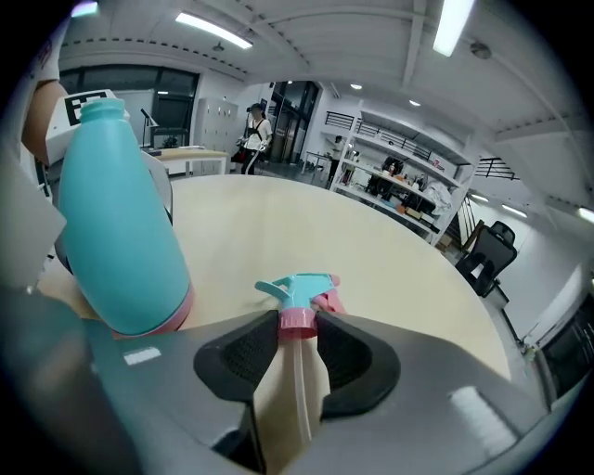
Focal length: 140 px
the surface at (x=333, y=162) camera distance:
157in
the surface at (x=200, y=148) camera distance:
53in
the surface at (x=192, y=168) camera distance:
97in
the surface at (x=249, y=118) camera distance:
112in
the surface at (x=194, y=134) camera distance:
92in
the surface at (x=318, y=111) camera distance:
176in
